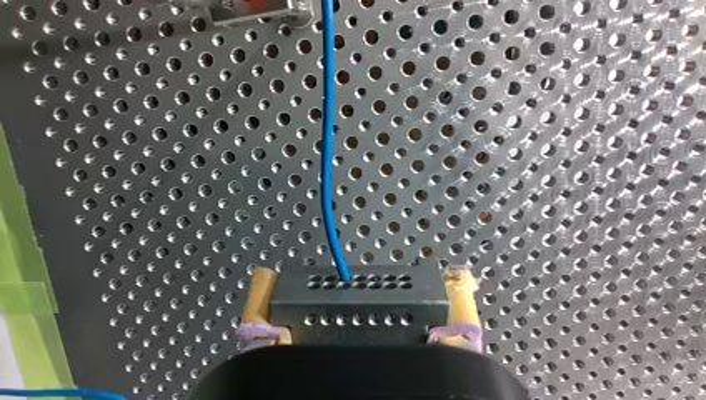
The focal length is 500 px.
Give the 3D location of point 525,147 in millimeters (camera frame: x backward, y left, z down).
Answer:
(-312, -106, -41)

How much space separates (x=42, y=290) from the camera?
36.2 cm

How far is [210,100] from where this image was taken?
12.22 inches

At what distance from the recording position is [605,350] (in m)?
0.358

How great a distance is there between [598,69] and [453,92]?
0.276 feet

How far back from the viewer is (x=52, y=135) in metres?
0.324

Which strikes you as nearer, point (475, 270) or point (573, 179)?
point (573, 179)

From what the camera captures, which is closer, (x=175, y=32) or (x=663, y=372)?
(x=175, y=32)

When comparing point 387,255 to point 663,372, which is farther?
point 663,372

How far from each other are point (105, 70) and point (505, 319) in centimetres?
30.7

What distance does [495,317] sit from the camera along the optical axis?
35.3 centimetres

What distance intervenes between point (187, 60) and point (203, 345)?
0.201 metres

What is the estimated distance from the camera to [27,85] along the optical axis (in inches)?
12.28

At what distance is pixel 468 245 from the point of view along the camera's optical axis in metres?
0.336

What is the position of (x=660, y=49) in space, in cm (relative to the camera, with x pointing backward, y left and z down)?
(-29.0, -17.6, -9.5)

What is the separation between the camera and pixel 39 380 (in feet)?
1.276

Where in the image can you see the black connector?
(358, 315)

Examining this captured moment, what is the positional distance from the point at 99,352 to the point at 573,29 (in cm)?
39.0
